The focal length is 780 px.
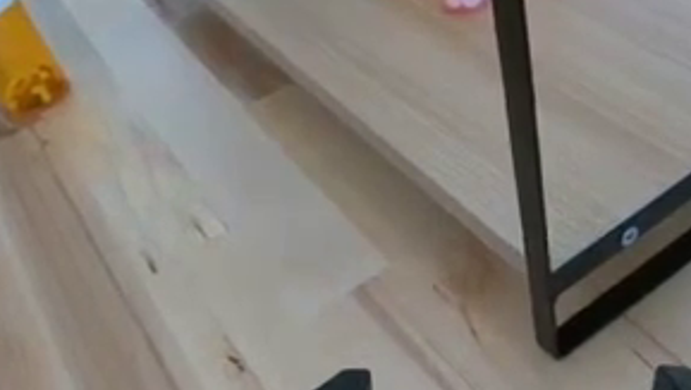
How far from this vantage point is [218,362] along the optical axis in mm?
310

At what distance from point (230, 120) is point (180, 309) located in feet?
0.41

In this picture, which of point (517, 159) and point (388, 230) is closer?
point (517, 159)

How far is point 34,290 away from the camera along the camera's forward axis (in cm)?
36.8

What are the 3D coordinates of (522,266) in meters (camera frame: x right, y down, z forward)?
(0.059, 0.024, 0.251)

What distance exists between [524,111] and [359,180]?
0.575 ft

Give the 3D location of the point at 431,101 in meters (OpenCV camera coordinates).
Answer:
(0.036, -0.037, 0.318)

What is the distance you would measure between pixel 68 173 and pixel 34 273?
6.9cm

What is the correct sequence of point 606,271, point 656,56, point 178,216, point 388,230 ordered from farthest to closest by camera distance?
1. point 178,216
2. point 388,230
3. point 656,56
4. point 606,271

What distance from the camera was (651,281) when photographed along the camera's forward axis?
0.915 ft

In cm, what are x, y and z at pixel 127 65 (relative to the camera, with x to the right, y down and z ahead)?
(-12.8, -7.6, 49.2)

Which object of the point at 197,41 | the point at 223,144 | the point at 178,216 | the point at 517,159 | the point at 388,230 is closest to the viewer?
the point at 517,159

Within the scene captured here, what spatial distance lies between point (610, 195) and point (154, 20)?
0.36 meters

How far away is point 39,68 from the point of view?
0.47 meters

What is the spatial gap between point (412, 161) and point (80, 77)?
27.8 cm

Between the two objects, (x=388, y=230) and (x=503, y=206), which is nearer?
(x=503, y=206)

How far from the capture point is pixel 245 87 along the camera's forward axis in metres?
0.44

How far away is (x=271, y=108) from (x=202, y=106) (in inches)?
1.68

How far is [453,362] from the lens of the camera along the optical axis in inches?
11.03

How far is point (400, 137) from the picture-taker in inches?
12.11

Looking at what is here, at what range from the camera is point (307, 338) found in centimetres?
30.6

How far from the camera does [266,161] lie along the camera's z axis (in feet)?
1.29

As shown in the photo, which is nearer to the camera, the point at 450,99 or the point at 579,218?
the point at 579,218
